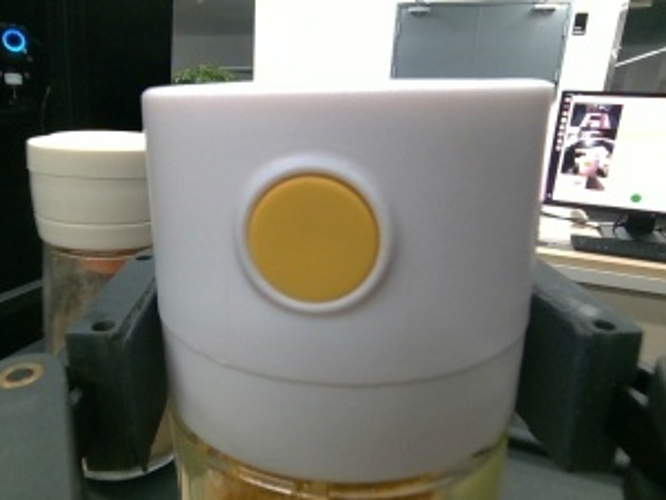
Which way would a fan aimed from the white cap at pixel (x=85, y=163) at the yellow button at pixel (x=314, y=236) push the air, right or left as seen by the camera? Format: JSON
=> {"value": "right"}
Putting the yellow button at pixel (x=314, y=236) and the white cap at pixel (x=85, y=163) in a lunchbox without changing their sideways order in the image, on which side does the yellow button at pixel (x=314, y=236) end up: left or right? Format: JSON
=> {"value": "right"}
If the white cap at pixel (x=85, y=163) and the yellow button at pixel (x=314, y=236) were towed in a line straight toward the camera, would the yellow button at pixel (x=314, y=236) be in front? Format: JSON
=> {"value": "yes"}
